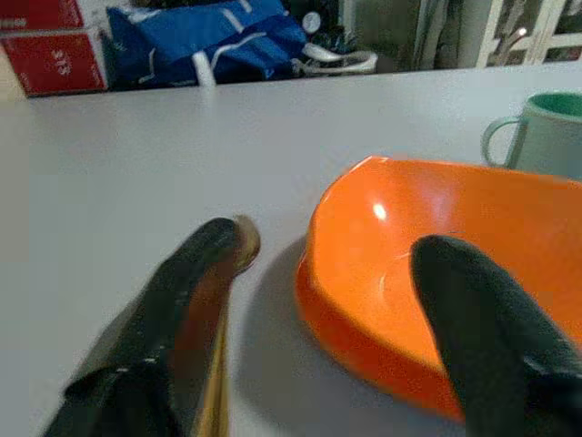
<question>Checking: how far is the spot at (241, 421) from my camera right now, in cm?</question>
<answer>18.6 cm</answer>
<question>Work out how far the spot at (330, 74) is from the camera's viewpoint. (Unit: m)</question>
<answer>0.770 m</answer>
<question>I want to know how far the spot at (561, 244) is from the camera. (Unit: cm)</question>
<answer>23.5 cm</answer>
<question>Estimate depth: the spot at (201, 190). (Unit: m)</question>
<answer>0.373 m</answer>
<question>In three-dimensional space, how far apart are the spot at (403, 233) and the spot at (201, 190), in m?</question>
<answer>0.205 m</answer>
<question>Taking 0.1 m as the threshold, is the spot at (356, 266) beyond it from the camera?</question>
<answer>yes</answer>
